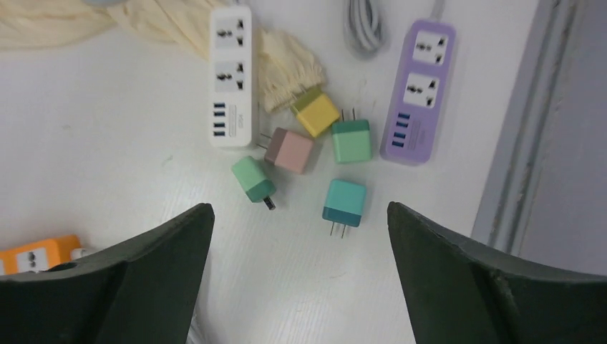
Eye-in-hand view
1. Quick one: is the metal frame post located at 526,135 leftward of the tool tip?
No
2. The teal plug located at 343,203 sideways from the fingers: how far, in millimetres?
Should be 47 mm to the right.
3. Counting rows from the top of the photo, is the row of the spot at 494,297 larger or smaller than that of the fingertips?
The row number is larger for the spot at 494,297.
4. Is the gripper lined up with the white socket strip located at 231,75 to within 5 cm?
No
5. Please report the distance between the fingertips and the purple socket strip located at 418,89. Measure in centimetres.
About 24.9 cm from the purple socket strip located at 418,89.
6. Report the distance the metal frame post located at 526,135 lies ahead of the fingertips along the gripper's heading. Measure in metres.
Close to 0.185 m.
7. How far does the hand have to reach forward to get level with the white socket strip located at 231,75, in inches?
Roughly 8.5 in.
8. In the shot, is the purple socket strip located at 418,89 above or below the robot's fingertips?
The purple socket strip located at 418,89 appears above the robot's fingertips in the shot.
